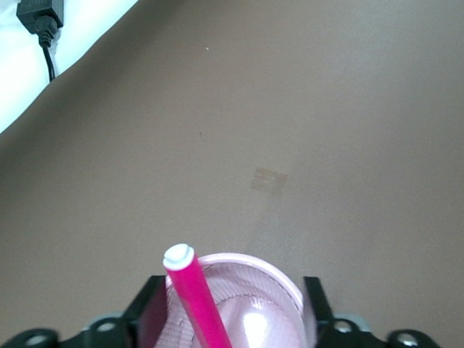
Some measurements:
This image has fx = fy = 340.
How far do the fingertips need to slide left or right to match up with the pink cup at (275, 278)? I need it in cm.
right 2.0 centimetres
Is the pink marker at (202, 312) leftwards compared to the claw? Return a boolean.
true
